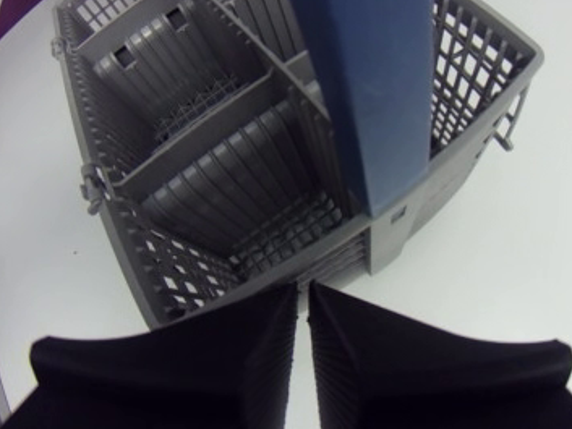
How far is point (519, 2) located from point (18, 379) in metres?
0.542

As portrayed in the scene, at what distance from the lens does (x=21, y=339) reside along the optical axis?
0.244 metres

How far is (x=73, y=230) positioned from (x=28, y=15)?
0.458m

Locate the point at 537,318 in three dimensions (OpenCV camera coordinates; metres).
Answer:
(0.140, 0.061, 0.167)

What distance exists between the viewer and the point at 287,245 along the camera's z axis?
208 millimetres

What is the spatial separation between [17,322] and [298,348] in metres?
0.250

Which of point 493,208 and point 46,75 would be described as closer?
point 493,208

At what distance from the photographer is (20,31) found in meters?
0.417

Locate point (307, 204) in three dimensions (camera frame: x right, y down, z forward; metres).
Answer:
(0.012, -0.005, 0.209)

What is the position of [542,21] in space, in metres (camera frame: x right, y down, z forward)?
(0.211, -0.158, 0.220)

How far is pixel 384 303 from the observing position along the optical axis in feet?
0.632

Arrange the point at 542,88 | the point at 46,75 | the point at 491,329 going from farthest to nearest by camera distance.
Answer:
the point at 46,75 → the point at 542,88 → the point at 491,329

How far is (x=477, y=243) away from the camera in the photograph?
190 mm

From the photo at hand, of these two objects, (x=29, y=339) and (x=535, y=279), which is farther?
(x=29, y=339)

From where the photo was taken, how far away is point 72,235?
258 mm

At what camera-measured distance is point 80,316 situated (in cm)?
23.5

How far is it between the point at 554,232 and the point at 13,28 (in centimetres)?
74.7

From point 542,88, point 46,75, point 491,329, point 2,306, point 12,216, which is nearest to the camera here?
point 491,329

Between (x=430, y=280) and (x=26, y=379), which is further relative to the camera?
(x=26, y=379)

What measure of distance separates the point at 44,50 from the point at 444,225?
0.487 m

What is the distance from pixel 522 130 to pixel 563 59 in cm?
8.8

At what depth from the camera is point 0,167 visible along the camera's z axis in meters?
0.316

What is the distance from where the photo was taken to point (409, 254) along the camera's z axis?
19.7 cm
